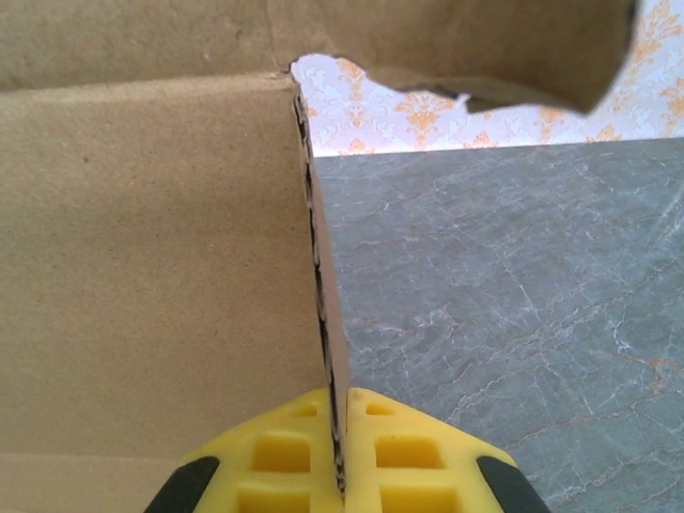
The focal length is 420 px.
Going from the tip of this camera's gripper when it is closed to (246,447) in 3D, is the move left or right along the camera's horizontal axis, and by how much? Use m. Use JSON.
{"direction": "left", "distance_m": 0.016}

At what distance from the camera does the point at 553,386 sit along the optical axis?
0.847 ft

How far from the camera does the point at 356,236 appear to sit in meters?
0.358

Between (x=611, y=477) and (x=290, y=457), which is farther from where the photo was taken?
(x=611, y=477)

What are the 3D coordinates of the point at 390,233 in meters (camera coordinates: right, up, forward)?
(0.038, 0.017, 0.359)

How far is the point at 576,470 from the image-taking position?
22.4cm

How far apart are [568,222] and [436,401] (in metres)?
0.210

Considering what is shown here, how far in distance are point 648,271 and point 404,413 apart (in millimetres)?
328

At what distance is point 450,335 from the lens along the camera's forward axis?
287 millimetres

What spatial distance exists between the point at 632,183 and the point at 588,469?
291mm

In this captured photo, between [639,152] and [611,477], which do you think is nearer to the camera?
[611,477]

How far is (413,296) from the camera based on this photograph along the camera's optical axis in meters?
0.311

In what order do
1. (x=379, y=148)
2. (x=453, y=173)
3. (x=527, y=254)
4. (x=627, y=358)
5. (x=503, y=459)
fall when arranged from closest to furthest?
(x=503, y=459), (x=627, y=358), (x=527, y=254), (x=453, y=173), (x=379, y=148)

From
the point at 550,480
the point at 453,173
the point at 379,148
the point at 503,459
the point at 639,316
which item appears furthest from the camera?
the point at 379,148

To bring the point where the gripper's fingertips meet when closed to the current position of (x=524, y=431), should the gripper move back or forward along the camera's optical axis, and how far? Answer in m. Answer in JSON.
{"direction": "forward", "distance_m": 0.146}

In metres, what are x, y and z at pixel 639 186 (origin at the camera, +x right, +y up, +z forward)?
(0.279, 0.063, 0.393)

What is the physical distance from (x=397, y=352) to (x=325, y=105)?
0.901ft

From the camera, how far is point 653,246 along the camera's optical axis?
0.339 metres

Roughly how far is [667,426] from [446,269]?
164 mm

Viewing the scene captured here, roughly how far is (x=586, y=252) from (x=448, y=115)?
0.670 ft

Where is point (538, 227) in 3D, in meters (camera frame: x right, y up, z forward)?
(0.165, 0.022, 0.358)

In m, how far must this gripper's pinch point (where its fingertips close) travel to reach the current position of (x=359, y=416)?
0.018

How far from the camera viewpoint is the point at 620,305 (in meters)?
0.299

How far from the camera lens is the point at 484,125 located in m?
0.459

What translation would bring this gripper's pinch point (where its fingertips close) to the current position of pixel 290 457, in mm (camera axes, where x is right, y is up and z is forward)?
(-10, -1, -21)

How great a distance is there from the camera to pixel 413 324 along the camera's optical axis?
29.4cm

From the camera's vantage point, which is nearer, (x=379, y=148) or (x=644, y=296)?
(x=644, y=296)
